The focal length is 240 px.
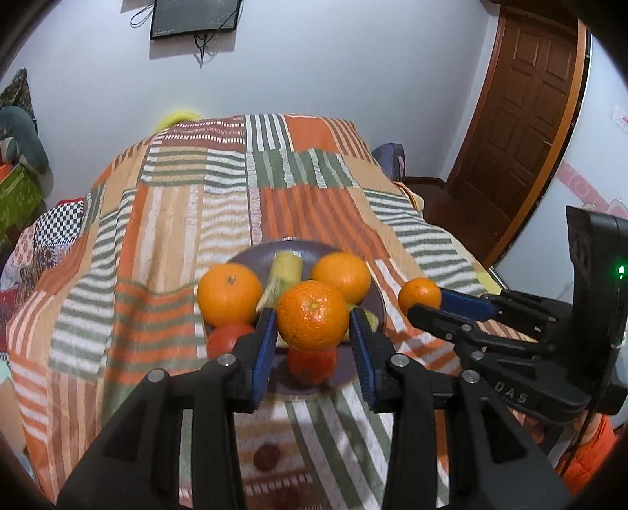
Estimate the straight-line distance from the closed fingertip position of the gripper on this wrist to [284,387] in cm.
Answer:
10.4

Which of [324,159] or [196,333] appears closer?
[196,333]

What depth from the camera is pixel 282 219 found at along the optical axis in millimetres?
352

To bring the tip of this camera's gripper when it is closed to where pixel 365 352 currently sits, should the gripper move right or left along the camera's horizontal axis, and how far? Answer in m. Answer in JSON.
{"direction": "right", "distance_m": 0.019}

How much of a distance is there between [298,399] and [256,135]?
0.50 meters

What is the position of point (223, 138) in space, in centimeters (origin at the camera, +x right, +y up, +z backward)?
(-19.2, 23.9, -43.6)

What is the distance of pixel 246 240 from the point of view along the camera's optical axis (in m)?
0.31

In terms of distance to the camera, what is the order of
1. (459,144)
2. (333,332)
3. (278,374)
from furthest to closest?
(459,144) > (278,374) > (333,332)

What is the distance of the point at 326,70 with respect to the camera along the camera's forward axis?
1020 mm

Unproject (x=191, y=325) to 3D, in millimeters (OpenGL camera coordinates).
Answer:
(-128, -74, -218)

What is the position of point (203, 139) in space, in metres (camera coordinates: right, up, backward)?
(-0.221, 0.225, -0.404)

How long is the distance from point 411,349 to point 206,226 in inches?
12.36

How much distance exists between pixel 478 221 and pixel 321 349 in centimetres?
210.6

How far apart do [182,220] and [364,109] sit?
1374mm

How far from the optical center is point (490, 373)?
82mm

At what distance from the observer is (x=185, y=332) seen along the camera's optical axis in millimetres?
212

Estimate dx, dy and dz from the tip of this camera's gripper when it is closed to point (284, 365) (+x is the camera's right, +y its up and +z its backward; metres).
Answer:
(-0.029, -0.070, -0.077)

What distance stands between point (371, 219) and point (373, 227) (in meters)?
0.03

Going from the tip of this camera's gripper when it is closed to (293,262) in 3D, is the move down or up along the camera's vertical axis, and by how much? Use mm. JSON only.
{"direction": "up", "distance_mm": 24}

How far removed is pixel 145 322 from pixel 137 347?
0.107 ft

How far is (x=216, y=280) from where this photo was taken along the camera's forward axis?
0.20 metres

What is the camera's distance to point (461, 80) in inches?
50.13

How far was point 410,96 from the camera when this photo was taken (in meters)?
1.29

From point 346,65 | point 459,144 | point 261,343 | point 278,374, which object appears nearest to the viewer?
point 261,343

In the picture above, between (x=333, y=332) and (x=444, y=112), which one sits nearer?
(x=333, y=332)

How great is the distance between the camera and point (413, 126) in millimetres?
1487

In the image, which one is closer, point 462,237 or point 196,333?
point 196,333
